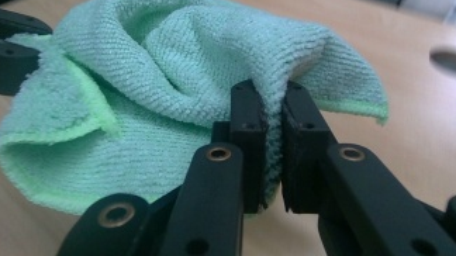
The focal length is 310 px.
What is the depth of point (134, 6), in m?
0.114
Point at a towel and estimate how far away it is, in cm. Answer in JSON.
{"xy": [148, 52], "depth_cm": 11.1}
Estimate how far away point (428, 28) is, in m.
0.370
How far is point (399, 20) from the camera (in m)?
0.385
